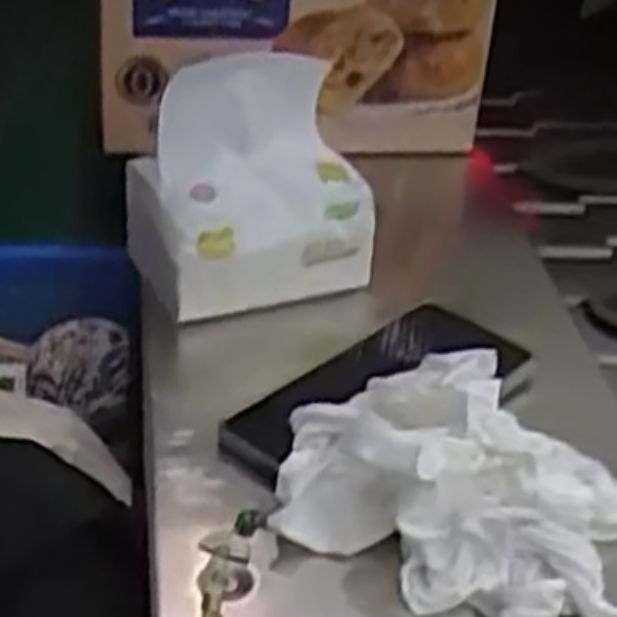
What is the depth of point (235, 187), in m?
0.642
